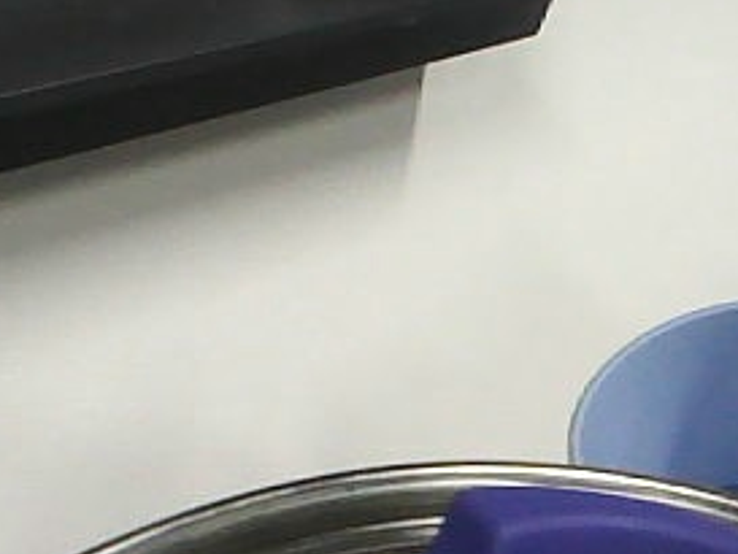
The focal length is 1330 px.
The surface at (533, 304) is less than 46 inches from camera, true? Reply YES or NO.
YES

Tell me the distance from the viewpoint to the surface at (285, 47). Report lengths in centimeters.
42.9 centimeters

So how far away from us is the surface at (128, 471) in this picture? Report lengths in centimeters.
50.3 centimeters

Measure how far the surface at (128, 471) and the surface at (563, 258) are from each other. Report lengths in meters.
0.231 meters

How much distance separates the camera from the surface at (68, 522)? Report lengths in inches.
19.4 inches

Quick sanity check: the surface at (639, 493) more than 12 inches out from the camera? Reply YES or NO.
NO

